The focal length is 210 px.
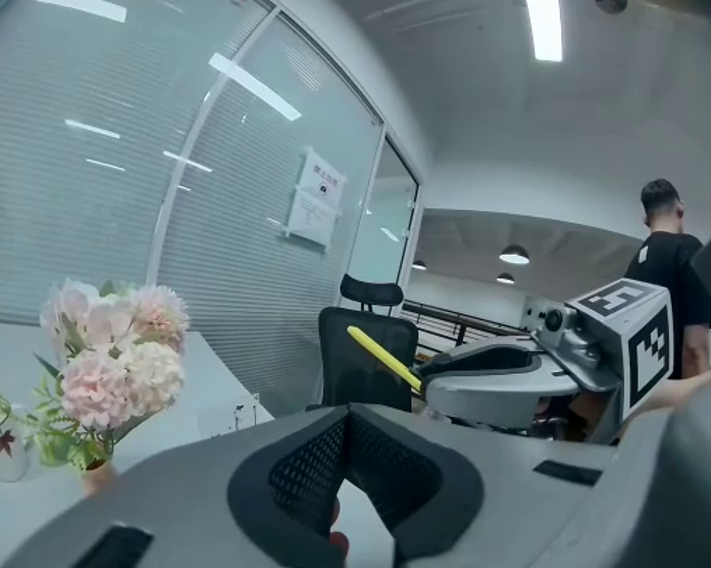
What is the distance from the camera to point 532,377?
0.358 feet

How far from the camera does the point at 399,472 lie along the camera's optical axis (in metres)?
0.058

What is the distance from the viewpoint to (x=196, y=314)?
74.3 cm

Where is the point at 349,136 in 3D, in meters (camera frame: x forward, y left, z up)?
(1.237, 0.038, 0.968)

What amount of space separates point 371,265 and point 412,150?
1.245 metres

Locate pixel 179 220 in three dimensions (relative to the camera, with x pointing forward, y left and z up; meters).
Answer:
(0.641, 0.652, 0.248)

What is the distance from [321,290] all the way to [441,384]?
1.207 meters

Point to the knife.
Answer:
(385,358)

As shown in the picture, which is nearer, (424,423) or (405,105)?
(424,423)

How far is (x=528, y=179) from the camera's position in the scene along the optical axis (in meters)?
1.744

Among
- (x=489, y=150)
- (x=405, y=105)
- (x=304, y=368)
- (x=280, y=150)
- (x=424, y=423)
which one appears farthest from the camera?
(x=489, y=150)

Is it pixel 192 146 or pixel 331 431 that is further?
pixel 192 146

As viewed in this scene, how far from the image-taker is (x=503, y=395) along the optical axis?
0.341 ft

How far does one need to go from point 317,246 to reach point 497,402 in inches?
46.71

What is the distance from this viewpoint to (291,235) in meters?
1.060

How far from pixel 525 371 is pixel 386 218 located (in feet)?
6.210

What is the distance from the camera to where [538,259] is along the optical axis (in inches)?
124.85

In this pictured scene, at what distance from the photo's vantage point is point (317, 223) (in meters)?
1.168
